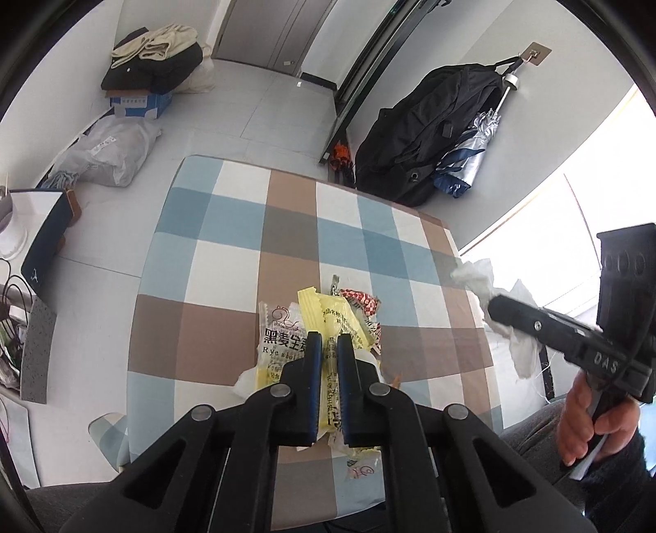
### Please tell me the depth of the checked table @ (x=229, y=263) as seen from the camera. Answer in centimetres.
22.1 centimetres

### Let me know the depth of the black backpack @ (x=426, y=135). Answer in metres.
0.439 metres

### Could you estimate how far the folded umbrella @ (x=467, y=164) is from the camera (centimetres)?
41.6 centimetres

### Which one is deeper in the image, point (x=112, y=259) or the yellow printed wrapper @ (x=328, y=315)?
point (x=112, y=259)

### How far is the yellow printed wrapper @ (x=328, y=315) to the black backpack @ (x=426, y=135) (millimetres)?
486 millimetres

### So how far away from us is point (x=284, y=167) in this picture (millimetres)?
1003 millimetres

